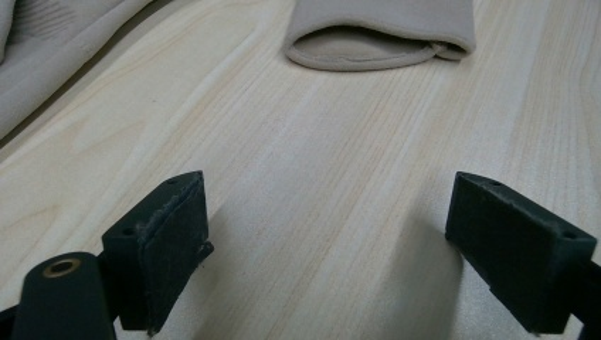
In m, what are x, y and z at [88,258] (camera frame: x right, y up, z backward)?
(-0.042, -0.017, -0.060)

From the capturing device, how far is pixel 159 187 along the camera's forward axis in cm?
7.8

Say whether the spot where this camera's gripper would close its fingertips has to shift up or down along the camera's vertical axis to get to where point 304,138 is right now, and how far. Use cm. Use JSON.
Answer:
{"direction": "up", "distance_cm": 2.0}

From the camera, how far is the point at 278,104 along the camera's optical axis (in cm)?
13.1

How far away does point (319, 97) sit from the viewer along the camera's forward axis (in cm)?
13.2

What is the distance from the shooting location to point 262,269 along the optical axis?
99 mm

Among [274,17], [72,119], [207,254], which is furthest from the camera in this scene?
[274,17]

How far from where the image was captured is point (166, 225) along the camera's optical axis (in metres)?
0.068

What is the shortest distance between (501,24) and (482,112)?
0.202 feet

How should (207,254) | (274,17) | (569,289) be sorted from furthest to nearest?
(274,17), (207,254), (569,289)

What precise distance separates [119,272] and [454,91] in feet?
0.453

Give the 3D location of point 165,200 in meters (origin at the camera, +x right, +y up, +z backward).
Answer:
(-0.032, -0.007, -0.072)

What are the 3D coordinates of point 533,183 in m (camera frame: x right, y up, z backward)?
(0.087, -0.005, -0.114)

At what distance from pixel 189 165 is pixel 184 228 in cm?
4.6

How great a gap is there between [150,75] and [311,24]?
0.247 ft

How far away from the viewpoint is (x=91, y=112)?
12.7 cm

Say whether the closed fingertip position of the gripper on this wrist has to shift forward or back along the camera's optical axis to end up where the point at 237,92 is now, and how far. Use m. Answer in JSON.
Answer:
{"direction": "forward", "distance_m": 0.020}

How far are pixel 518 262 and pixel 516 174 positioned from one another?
6.1cm

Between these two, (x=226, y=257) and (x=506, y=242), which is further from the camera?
(x=226, y=257)

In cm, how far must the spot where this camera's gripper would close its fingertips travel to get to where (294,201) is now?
1.3

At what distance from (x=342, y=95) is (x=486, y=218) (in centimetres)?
7.8

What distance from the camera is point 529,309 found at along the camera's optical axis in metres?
0.066

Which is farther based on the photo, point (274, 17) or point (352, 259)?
point (274, 17)

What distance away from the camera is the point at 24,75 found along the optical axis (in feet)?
0.447

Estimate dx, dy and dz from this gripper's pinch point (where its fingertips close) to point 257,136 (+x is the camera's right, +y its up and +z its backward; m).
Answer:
(-0.027, 0.021, -0.009)

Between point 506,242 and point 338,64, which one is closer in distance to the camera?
point 506,242

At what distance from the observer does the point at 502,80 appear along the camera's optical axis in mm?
137
